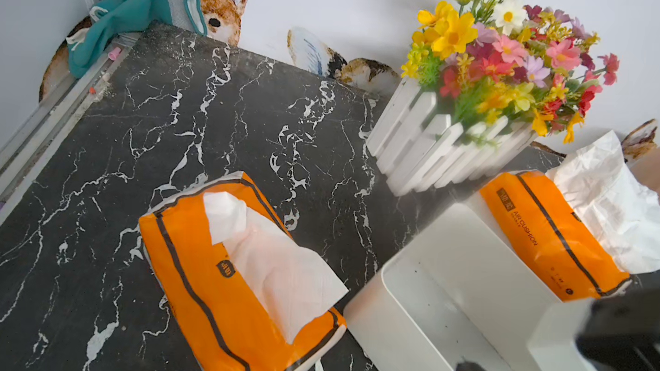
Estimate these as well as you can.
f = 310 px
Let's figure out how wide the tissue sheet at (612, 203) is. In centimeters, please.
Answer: 7.6 cm
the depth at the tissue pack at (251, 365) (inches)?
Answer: 8.3 in
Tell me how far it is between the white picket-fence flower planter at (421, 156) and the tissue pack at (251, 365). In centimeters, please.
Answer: 26.5 cm
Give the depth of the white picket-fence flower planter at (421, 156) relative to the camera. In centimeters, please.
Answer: 35.0 cm
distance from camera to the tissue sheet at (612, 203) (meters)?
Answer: 0.328 m
